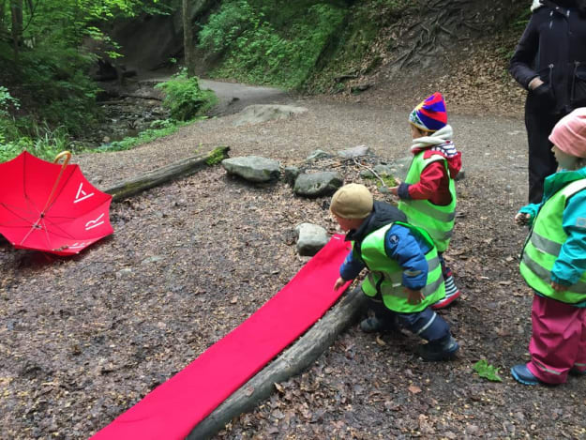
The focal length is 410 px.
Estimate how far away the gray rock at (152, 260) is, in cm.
373.8
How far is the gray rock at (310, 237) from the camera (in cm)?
363.7
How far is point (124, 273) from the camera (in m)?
3.57
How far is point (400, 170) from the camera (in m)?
4.87
